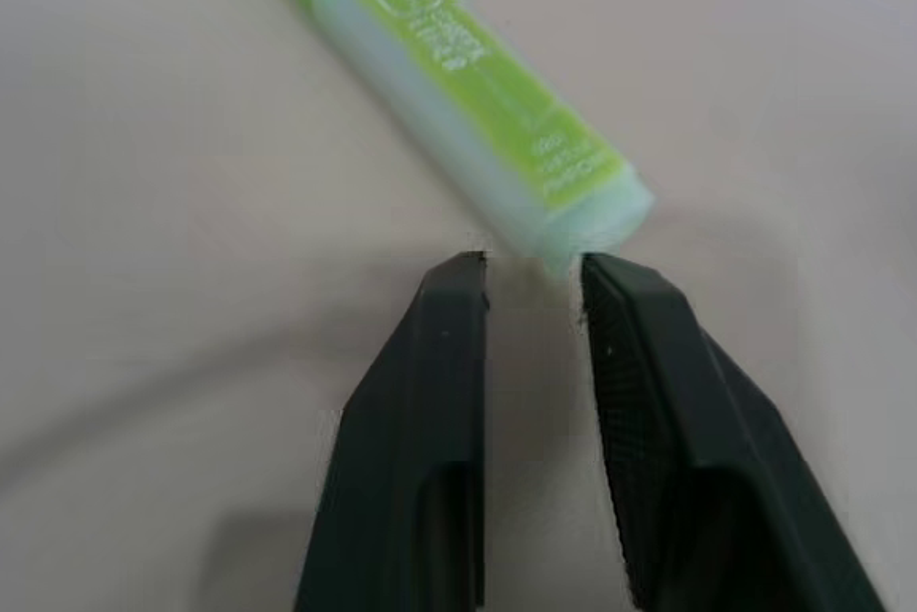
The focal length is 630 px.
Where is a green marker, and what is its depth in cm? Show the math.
Position in the image: (447, 65)
Edges: (391, 108), (478, 21)
Apparent span = √((478 - 391)² + (108 - 21)²) = 123 px
Physical span ≈ 2.4 cm
Depth = focal length · physical span / apparent span = 630 · 2.4 / 123 = 12.3 cm
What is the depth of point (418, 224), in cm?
11.5
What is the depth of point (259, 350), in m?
0.09
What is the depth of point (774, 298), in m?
0.11
